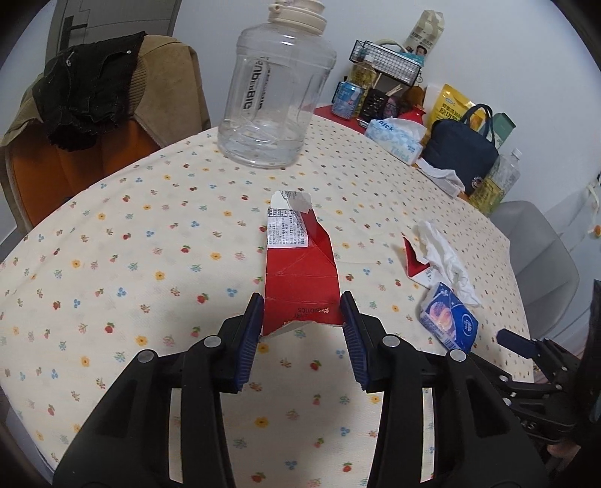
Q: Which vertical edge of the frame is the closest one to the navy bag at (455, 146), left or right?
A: right
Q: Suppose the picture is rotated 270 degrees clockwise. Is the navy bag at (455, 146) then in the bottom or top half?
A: top
